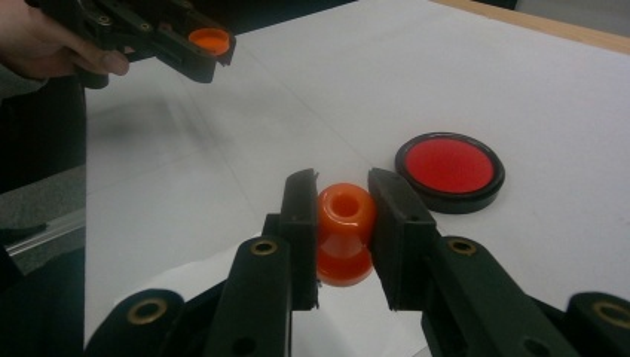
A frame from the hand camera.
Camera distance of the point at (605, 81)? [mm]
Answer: 289
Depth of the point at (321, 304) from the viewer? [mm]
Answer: 168
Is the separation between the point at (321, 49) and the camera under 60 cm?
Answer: Yes.
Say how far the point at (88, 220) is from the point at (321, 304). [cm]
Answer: 18.0
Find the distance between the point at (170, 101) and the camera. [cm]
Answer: 34.4
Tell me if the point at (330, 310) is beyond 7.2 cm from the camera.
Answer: Yes.
